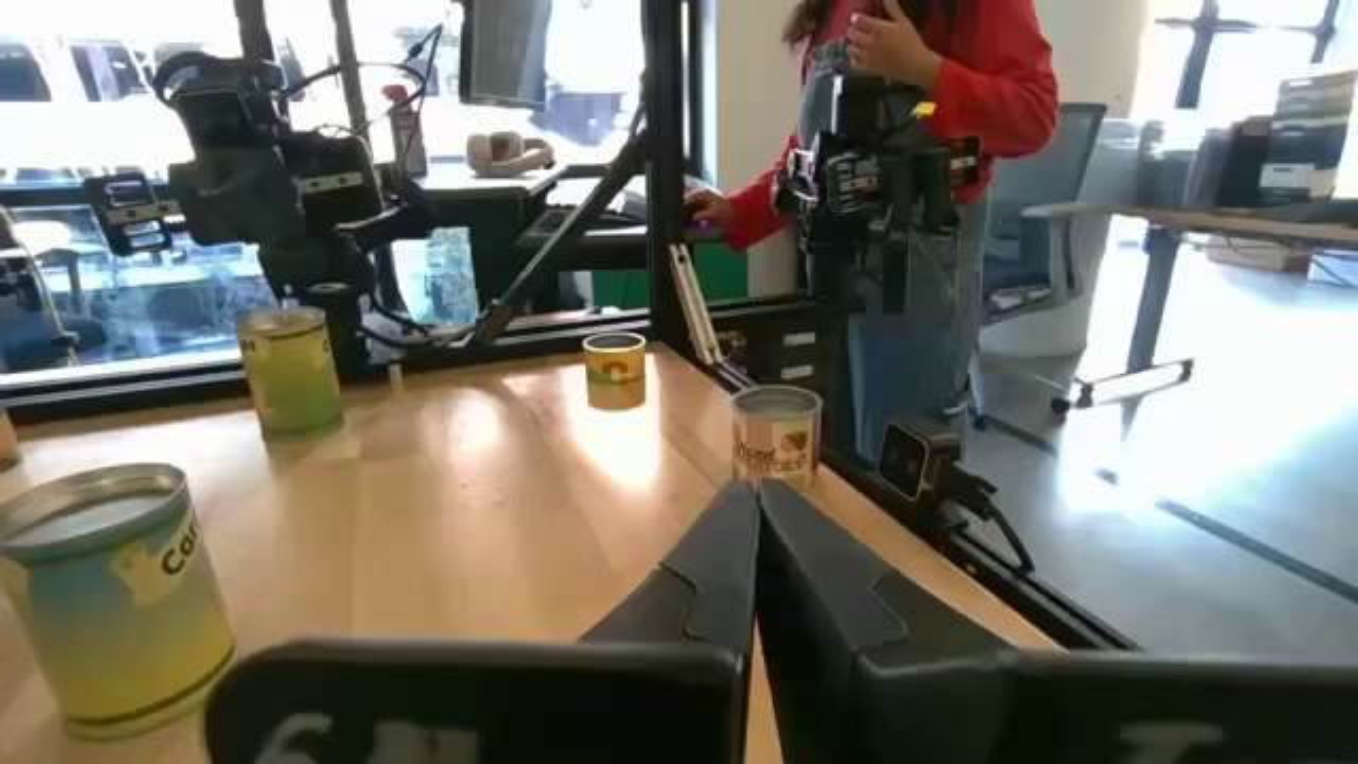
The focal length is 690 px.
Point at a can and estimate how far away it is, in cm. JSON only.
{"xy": [107, 565], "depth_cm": 27.7}
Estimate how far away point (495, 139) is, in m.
1.36
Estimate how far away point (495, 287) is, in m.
1.19
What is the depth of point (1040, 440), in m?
2.64
